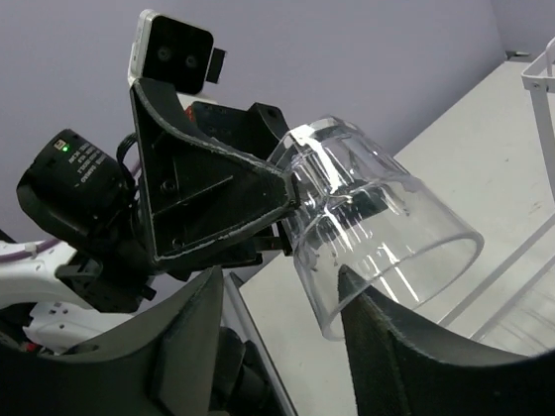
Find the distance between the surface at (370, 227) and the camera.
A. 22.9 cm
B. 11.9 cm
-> B
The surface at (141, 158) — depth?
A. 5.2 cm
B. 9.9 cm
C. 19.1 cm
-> C
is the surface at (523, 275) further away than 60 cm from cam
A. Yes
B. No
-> B
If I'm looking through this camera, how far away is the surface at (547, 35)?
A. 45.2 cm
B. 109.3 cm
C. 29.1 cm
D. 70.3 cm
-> D
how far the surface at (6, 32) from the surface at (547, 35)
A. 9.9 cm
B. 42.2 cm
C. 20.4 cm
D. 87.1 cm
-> D
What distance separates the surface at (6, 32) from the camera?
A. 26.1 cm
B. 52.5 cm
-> B
